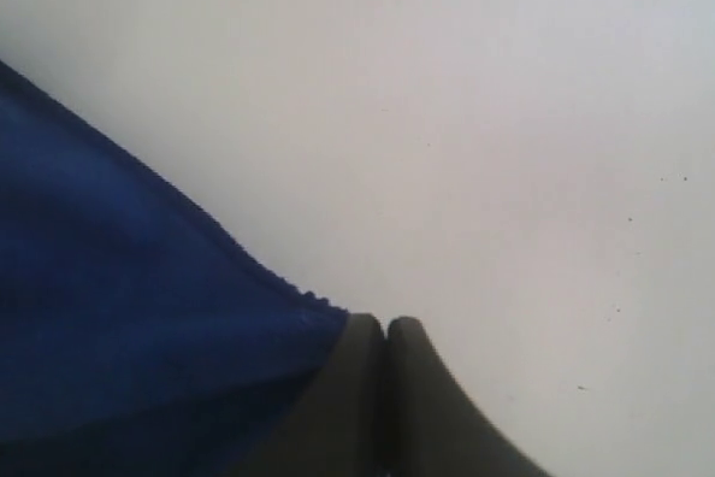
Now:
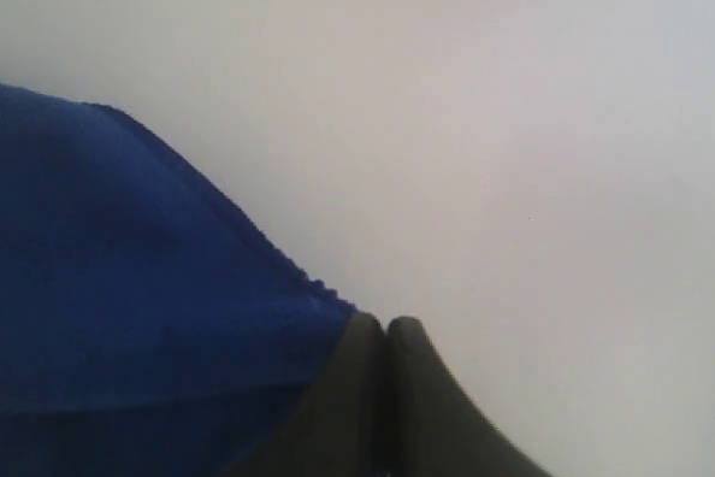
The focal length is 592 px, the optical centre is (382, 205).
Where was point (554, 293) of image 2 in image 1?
[455, 214]
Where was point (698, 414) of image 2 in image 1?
[594, 318]
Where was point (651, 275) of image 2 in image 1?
[548, 193]
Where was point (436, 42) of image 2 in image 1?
out of view
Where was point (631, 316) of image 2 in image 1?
[529, 232]
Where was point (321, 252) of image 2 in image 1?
[221, 184]
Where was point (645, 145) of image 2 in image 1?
[539, 69]
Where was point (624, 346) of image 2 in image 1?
[523, 260]
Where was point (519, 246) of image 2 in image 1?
[420, 171]
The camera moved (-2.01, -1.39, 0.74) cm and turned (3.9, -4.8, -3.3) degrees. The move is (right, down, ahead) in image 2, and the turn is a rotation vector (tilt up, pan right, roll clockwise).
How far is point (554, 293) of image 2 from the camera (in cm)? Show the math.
Match in image 1: (455, 214)
Lens distortion: small
Without the rotation = (455, 214) rotated by (-3.9, 4.8, 3.3) degrees = (505, 261)
Disparity in x = 505 - 554 = -49 px
Pixels from centre = 505 - 382 = 123 px
Depth = (focal length * move right - pixels from centre * move ahead) / disparity = (592 * (-2.01) - 123 * 0.74) / (-49) = (-1189.92 - 91.02) / (-49) = -1280.94 / (-49) = 26.1 cm
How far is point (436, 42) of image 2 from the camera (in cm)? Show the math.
Match in image 1: out of view, so can't triangulate
Depth by eye: about 26.5 cm
